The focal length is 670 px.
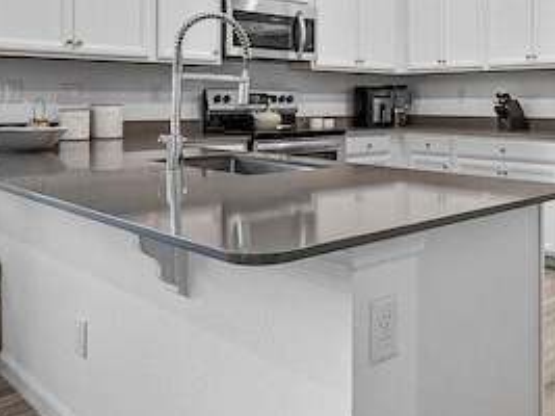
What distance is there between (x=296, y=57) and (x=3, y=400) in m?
2.68

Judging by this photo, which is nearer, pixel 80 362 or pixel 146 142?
pixel 80 362

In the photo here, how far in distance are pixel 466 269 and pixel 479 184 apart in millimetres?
386

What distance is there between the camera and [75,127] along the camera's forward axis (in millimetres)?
3880

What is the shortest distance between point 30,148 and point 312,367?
86.6 inches

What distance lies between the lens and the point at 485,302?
1625mm

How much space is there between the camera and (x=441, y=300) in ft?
4.97

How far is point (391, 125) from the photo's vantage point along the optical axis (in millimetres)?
5561

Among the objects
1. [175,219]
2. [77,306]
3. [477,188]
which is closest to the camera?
[175,219]

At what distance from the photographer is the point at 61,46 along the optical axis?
381 centimetres

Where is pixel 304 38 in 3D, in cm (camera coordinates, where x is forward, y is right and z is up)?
(464, 19, 118)

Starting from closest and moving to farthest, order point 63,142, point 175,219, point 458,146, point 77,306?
point 175,219, point 77,306, point 63,142, point 458,146

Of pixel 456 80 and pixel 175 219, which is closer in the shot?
pixel 175 219

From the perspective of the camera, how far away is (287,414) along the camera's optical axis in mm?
1484

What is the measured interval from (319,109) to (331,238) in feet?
14.0

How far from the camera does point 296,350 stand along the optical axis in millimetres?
1438

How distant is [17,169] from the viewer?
95.6 inches

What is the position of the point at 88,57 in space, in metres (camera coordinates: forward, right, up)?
(3.91, -1.00, 0.84)

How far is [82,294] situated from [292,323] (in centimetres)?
115

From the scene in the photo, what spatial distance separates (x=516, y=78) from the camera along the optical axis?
16.1 ft

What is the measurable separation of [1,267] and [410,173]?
6.15ft

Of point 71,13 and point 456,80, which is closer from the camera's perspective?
point 71,13

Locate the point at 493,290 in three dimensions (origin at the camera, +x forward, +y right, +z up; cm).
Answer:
(165, 55, -21)
